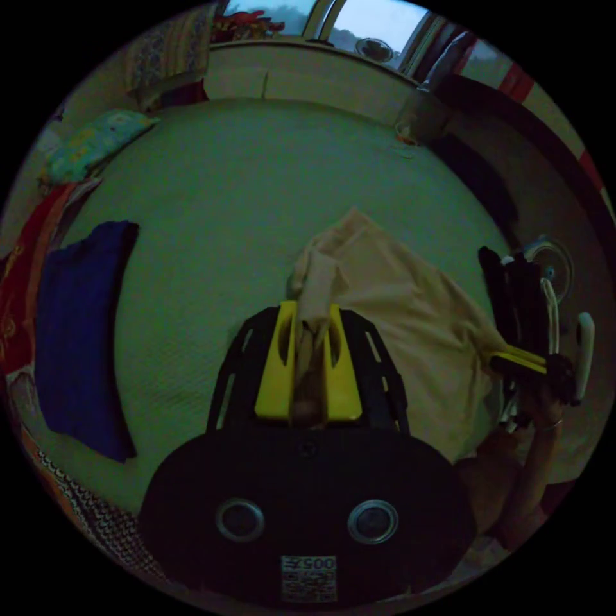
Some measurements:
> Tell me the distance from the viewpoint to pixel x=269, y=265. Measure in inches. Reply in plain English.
It's 13.0 inches away.
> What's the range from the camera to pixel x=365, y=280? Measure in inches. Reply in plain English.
Roughly 14.1 inches.
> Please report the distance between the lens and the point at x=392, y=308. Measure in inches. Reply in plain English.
It's roughly 13.8 inches from the lens.
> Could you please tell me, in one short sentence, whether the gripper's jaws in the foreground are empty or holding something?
They are holding a piece of beige fabric.
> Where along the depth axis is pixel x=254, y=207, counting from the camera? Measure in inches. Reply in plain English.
14.5 inches, roughly.
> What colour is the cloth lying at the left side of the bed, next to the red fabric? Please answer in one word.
Blue
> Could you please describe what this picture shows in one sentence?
A fisheye view shows a black and yellow gripper holding part of a beige garment or cloth on a bed, with other fabrics around it, a person's arm at the right and a window in the background.
